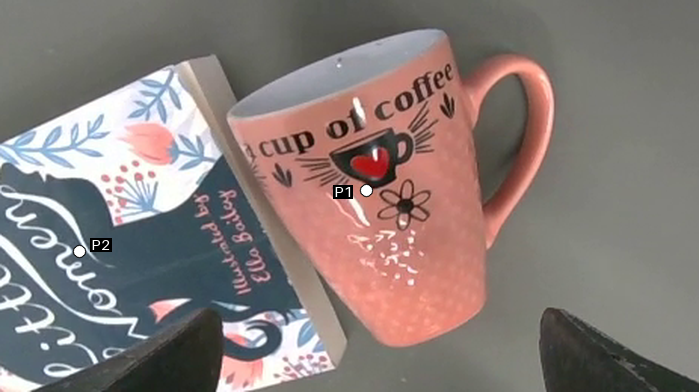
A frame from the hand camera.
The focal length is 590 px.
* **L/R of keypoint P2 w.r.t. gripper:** Left.
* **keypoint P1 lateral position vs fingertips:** 0.4 cm to the left.
